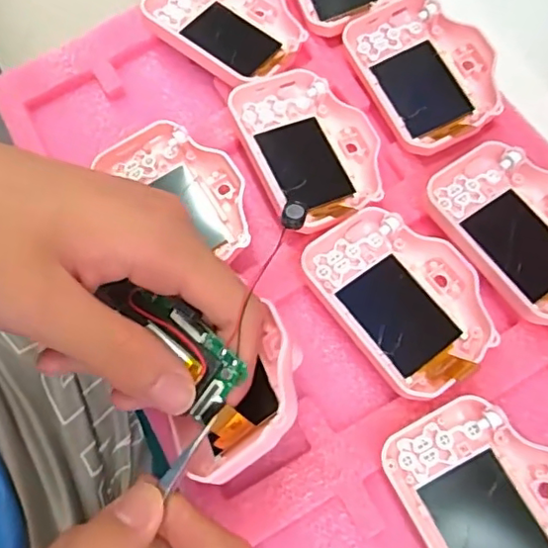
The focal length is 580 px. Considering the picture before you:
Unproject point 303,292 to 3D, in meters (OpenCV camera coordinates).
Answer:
(0.014, 0.009, 0.278)

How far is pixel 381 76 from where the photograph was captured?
0.30 m

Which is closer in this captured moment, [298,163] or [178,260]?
[178,260]

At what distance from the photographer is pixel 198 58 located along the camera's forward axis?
12.15 inches

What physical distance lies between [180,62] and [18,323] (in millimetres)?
198

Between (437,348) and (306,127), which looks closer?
(437,348)

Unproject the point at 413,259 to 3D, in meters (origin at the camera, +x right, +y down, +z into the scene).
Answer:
(0.065, -0.007, 0.270)

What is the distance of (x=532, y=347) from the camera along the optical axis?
0.25 meters

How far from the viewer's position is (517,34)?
0.35 meters

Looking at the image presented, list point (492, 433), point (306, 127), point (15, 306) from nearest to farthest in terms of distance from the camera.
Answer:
point (15, 306) < point (492, 433) < point (306, 127)

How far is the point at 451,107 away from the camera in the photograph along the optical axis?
0.29m

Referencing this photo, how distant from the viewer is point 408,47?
12.08 inches

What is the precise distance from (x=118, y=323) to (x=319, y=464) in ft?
0.35

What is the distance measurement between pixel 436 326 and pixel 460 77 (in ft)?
0.43

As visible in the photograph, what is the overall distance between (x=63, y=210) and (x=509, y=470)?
19.6 cm

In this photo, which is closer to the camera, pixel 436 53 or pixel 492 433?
pixel 492 433

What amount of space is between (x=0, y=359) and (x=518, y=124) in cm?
39.5

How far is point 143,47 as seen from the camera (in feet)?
1.10

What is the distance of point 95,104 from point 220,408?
20.4 centimetres

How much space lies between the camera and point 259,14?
32.9cm

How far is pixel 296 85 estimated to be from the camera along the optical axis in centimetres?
30.3

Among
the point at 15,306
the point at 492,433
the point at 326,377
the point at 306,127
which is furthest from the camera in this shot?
the point at 306,127

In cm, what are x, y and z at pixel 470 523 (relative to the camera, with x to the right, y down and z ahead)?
(7.9, 10.1, 23.6)
